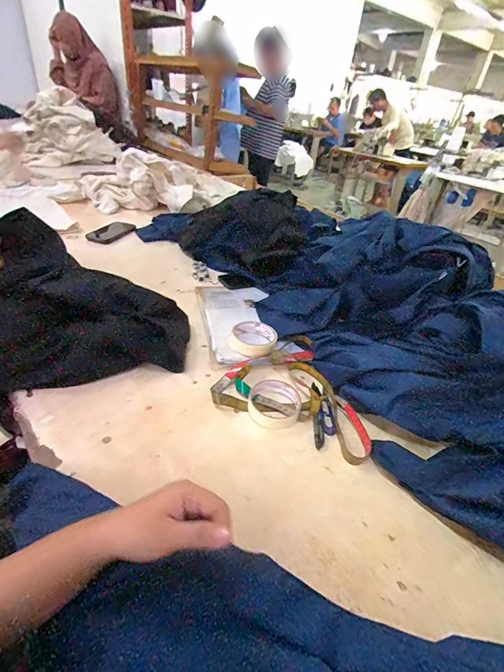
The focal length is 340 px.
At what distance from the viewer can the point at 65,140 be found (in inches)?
66.93

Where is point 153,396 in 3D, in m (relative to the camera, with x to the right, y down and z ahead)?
(-0.160, 0.097, 0.556)

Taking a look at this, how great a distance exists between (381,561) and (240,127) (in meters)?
2.77

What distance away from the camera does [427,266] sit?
2.204 feet

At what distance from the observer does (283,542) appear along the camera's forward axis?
388 mm

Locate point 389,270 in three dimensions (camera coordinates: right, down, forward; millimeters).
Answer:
(282, -134, 709)

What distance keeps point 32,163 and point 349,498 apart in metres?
1.97

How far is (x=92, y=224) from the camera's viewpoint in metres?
1.13

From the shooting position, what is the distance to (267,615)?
1.039ft

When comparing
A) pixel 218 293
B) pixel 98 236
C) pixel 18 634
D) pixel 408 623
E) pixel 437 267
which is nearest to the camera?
pixel 18 634

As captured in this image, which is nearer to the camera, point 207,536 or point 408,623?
point 207,536

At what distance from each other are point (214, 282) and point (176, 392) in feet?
1.32

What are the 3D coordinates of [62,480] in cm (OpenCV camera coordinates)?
(-23.8, 18.2, 43.2)

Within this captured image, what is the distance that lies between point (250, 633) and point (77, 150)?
7.081 ft

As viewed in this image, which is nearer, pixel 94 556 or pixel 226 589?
pixel 94 556

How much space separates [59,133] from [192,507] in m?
2.03

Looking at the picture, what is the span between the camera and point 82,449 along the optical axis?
46.8 centimetres

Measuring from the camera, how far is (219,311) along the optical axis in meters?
0.77

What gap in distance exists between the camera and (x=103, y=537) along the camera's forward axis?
0.934ft

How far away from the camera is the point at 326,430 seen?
523 mm

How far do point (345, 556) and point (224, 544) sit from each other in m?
0.18

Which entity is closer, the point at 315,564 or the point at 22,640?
the point at 22,640

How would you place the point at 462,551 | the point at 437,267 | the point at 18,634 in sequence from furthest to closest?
the point at 437,267, the point at 462,551, the point at 18,634
